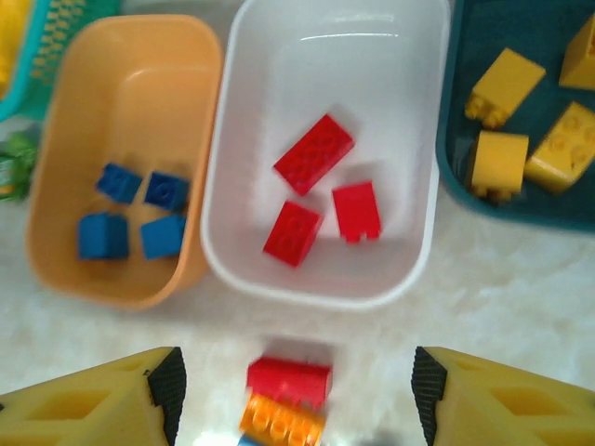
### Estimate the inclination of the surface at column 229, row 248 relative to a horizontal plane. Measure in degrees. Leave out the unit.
80

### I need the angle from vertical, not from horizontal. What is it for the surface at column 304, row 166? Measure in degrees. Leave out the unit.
83

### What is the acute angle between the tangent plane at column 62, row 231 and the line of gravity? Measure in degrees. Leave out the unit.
16

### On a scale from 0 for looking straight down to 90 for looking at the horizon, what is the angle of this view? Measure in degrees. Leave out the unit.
16

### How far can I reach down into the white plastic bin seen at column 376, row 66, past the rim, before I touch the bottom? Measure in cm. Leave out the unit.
6.3

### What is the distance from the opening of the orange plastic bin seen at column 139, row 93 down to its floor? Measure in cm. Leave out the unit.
6.4

